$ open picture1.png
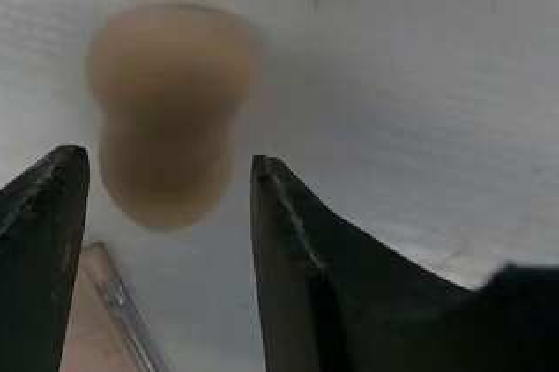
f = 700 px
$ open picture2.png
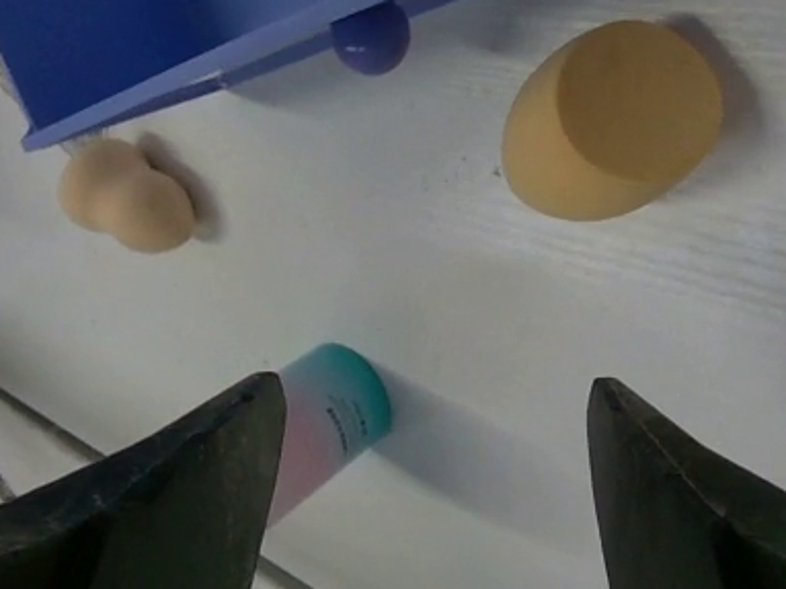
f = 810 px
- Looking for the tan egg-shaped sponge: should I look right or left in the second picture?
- Right
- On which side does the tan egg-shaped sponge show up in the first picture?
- Left
